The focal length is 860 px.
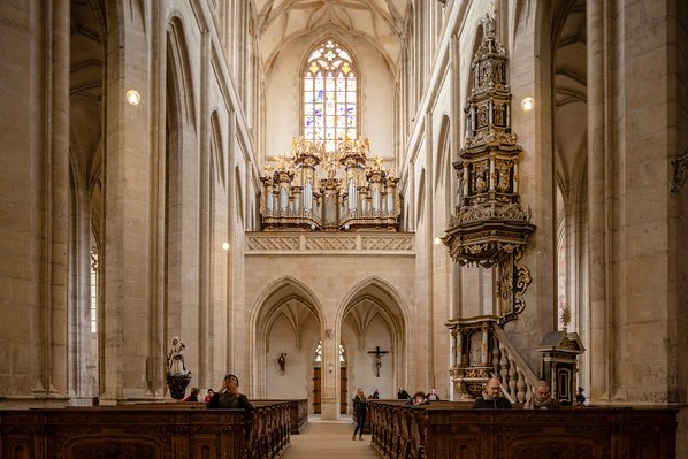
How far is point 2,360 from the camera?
1047cm

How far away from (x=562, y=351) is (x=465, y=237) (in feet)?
9.54

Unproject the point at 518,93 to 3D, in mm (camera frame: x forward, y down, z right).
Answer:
(16138, -2547, 3271)

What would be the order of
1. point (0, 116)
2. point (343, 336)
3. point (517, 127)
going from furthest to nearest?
point (343, 336)
point (517, 127)
point (0, 116)

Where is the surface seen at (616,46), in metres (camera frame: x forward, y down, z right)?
(11.72, -2.49, 3.70)

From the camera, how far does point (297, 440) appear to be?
21.2 metres

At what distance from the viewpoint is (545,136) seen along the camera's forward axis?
1588 centimetres

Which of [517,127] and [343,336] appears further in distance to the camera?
[343,336]

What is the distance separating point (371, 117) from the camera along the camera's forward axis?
1642 inches

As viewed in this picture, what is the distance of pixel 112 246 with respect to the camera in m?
15.0

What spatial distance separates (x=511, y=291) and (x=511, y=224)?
1272 millimetres

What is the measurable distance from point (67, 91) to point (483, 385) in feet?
28.4

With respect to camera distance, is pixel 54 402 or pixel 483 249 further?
pixel 483 249

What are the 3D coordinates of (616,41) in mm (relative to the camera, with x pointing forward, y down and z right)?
(11727, -2554, 3705)

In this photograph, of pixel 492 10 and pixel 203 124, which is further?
pixel 203 124

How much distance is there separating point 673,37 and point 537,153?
4.84 meters

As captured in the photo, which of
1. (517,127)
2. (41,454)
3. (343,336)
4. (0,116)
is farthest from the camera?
(343,336)

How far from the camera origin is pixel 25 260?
1088cm

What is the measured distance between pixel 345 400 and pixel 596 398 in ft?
99.9

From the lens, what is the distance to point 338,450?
1790 cm

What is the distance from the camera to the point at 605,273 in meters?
11.5

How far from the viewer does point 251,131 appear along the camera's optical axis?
3528 centimetres

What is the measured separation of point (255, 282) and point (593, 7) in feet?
71.3
